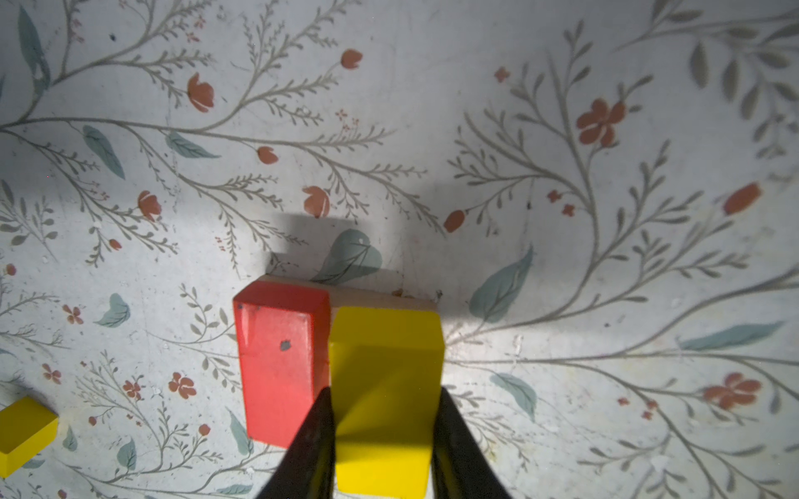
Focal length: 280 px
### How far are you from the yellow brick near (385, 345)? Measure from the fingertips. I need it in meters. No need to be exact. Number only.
0.04

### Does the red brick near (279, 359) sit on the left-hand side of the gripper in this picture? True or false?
true

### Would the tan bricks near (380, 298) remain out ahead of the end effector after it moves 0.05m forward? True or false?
false

